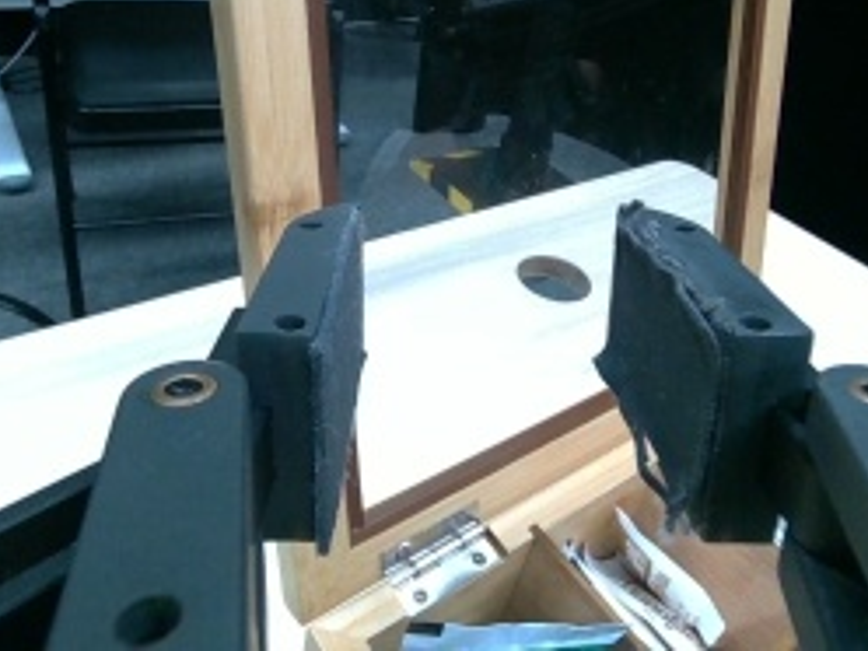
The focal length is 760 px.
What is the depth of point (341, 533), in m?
0.22
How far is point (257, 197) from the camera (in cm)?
17.4
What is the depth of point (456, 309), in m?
0.23
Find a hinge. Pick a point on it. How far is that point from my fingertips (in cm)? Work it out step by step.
Where the fingertips would meet: at (491, 281), depth ≈ 11.4 cm
Hinge: at (449, 554), depth ≈ 23.7 cm
Forward = object depth - fingertip depth = 23.7 - 11.4 = 12.3 cm
Right of the fingertips ≈ -0.3 cm
Down from the fingertips ≈ 9.4 cm
Straight-line distance = sqrt(forward^2 + right^2 + down^2) = sqrt(12.3^2 + (-0.3)^2 + 9.4^2) = 15.5 cm
